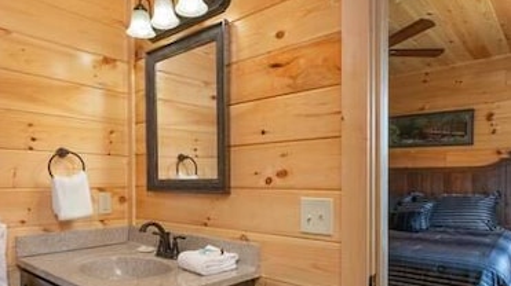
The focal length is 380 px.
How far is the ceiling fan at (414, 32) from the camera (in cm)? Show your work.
Endpoints: (388, 50), (444, 50)
Real size ≈ 36.7 cm
Size in the image = 444 − 388 = 56 px
Distance = focal length × real size / size in the image = 380 × 36.7 / 56 = 249.0 cm
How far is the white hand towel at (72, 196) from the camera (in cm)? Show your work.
Endpoints: (72, 173), (72, 220)
Real size ≈ 21.0 cm
Size in the image = 220 − 173 = 47 px
Distance = focal length × real size / size in the image = 380 × 21.0 / 47 = 169.8 cm
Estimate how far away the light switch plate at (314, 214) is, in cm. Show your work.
Endpoints: (317, 197), (317, 235)
Real size ≈ 12.3 cm
Size in the image = 235 − 197 = 38 px
Distance = focal length × real size / size in the image = 380 × 12.3 / 38 = 123.0 cm
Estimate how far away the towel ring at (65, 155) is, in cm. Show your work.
Endpoints: (46, 164), (86, 164)
Real size ≈ 18.3 cm
Size in the image = 86 − 46 = 40 px
Distance = focal length × real size / size in the image = 380 × 18.3 / 40 = 173.8 cm
